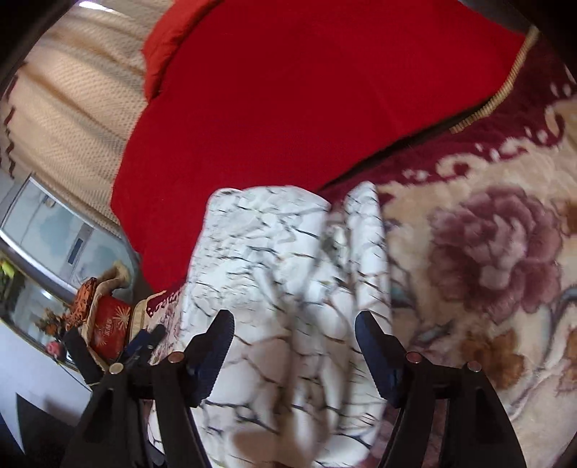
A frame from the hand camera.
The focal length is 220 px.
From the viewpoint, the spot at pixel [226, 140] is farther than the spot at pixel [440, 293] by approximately 26.3 centimetres.
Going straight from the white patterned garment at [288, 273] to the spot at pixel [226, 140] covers 37.3 centimetres.
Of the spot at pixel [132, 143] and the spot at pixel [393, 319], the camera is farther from the spot at pixel [132, 143].
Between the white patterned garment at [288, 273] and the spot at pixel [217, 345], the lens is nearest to the spot at pixel [217, 345].
